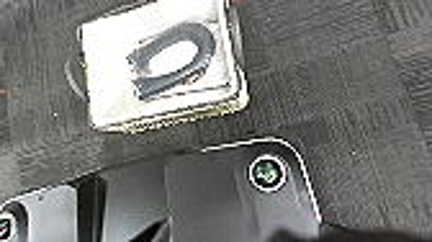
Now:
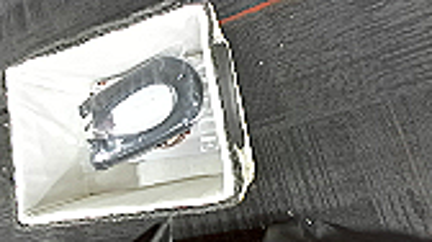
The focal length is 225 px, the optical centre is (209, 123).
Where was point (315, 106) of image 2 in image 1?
[289, 58]
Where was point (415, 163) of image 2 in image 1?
[349, 92]
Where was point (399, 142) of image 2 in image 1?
[341, 79]
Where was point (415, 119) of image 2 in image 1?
[351, 64]
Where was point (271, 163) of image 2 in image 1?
[259, 96]
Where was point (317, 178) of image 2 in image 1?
[289, 104]
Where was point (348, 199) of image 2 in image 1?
[309, 116]
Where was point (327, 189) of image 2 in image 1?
[296, 111]
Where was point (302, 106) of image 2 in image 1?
[281, 58]
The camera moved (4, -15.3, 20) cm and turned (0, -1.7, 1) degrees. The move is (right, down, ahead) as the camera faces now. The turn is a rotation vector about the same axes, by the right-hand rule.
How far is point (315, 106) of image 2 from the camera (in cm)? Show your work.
In image 1: (289, 58)
Lens distortion: small
Corrected for the turn = (289, 58) rotated by (0, 1.7, -1) degrees = (295, 56)
Disparity in y = 56 - 106 = -50 px
Pixels from centre = 56 - 123 = -67 px
Depth = (focal length * move down - pixels from centre * move ahead) / disparity = (225 * (-15.3) - (-67) * 20) / (-50) = (-3442.5 - (-1340)) / (-50) = -2102.5 / (-50) = 42.0 cm
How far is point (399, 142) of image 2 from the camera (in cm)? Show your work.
In image 1: (341, 79)
Lens distortion: small
Corrected for the turn = (341, 79) rotated by (0, 1.7, -1) degrees = (349, 76)
Disparity in y = 76 - 142 = -66 px
Pixels from centre = 76 - 123 = -47 px
Depth = (focal length * move down - pixels from centre * move ahead) / disparity = (225 * (-15.3) - (-47) * 20) / (-66) = (-3442.5 - (-940)) / (-66) = -2502.5 / (-66) = 37.9 cm
